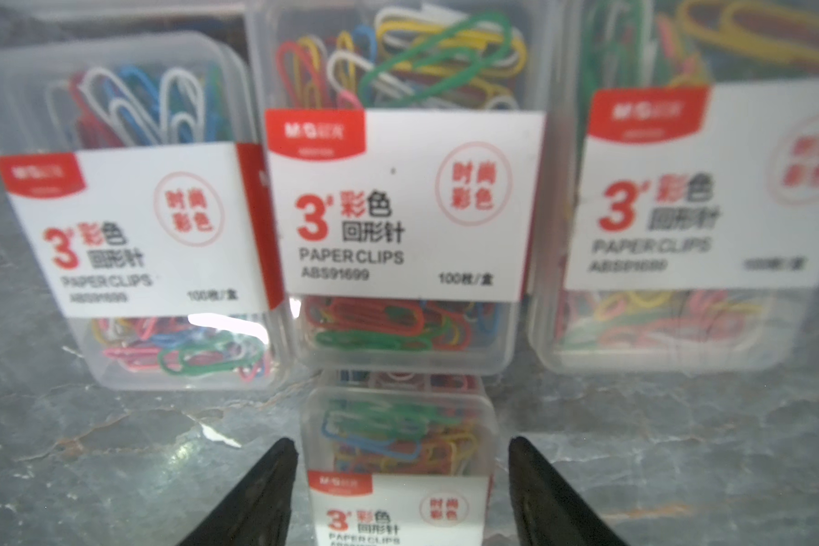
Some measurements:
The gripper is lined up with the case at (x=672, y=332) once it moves 55mm right and 49mm up.
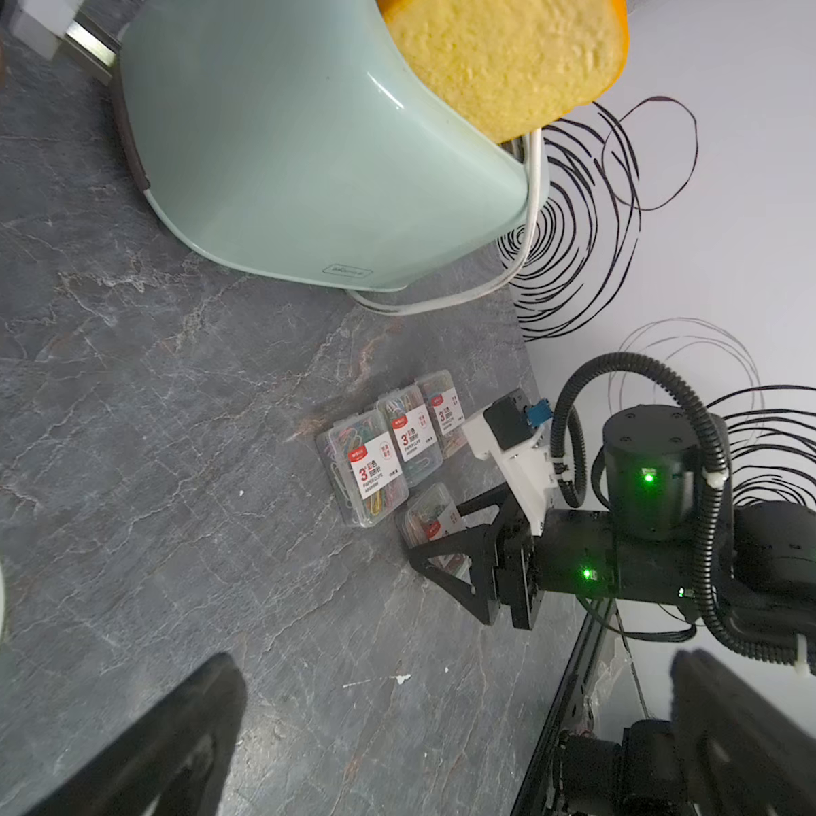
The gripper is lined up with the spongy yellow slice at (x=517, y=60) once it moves 28mm right and 128mm up.
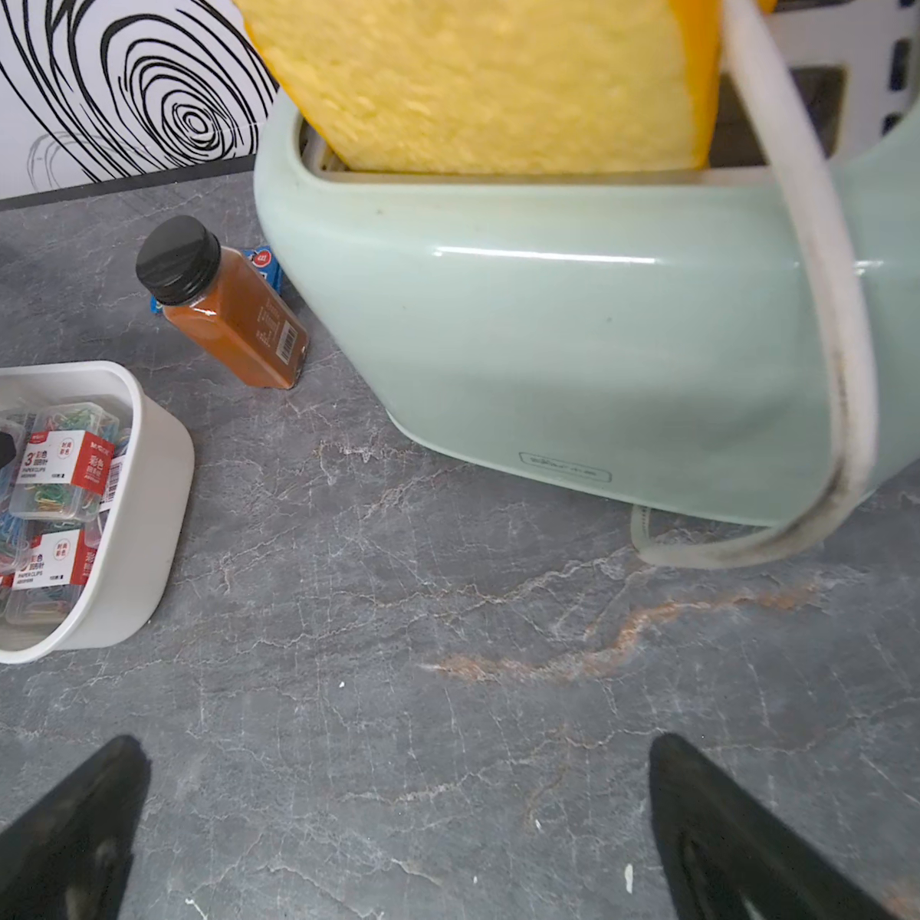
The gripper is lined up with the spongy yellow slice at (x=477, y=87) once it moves 16mm right and 106mm up.
